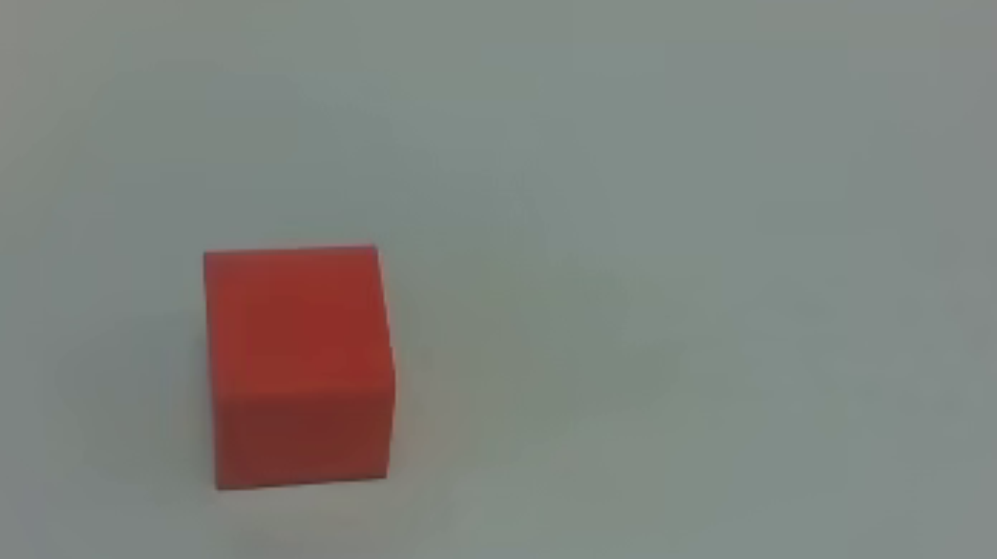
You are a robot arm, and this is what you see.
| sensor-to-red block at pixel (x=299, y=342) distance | 36 cm |
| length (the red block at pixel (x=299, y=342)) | 5 cm |
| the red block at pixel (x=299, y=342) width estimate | 4 cm |
